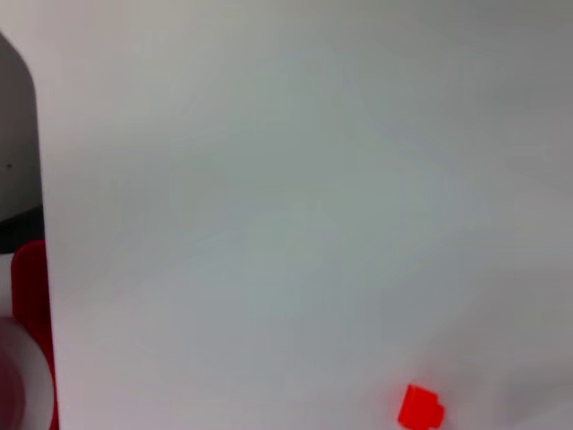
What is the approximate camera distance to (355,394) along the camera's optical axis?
0.220 metres

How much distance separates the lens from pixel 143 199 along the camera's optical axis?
0.246m

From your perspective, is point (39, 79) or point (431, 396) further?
point (39, 79)

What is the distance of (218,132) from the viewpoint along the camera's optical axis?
251 mm

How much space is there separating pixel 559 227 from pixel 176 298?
16.5 cm

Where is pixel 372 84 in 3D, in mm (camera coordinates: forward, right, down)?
(252, 37, -61)

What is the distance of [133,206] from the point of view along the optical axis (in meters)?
0.246

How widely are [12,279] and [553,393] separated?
67.3 centimetres

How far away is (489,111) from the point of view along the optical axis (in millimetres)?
244

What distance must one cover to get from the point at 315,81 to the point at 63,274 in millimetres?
144

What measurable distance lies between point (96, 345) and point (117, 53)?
13.8cm

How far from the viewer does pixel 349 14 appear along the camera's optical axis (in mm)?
261

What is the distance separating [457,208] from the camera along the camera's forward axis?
0.771 ft

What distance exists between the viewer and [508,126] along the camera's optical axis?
24.2 centimetres

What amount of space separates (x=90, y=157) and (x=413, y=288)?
15.7 cm

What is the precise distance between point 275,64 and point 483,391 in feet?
0.555

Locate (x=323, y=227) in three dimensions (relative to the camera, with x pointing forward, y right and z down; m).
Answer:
(0.237, 0.014, 0.004)

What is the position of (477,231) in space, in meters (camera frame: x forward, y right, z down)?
(0.232, 0.079, 0.006)

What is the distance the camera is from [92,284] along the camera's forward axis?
0.784 feet

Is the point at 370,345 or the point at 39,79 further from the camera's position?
the point at 39,79
